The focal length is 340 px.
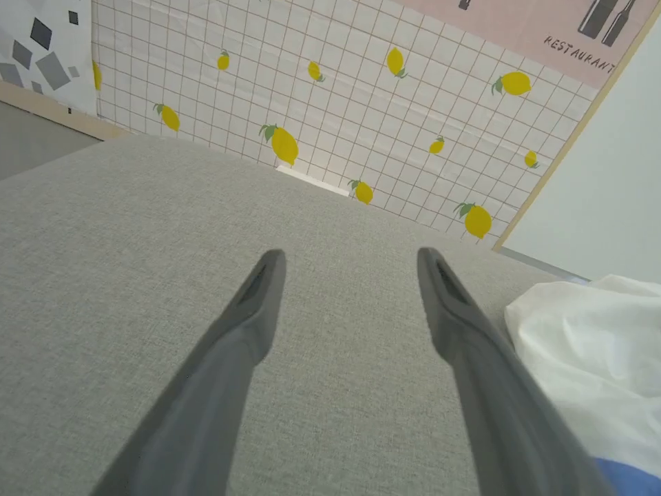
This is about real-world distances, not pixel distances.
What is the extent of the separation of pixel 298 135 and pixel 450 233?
52.3 cm

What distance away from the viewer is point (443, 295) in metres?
0.10

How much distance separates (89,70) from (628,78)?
4.859 ft

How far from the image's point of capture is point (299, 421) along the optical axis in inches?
7.90

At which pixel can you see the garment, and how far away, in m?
[622,358], 0.247 m

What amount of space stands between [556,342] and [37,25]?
53.44 inches

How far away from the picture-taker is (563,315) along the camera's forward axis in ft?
0.85

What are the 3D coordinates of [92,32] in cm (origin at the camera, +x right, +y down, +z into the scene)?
(-64.2, -58.0, 87.6)

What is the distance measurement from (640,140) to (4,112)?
1926 mm

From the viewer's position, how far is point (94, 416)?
0.17m

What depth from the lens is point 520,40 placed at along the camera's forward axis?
0.72 metres

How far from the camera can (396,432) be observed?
0.21 metres

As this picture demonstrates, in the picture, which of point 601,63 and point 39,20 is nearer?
point 601,63

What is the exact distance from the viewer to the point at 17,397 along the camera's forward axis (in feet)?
0.55

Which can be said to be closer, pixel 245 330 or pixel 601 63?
pixel 245 330

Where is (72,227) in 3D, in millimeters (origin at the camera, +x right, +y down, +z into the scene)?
(-209, -17, 273)

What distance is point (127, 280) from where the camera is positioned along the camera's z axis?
9.62 inches

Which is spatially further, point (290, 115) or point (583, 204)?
point (583, 204)
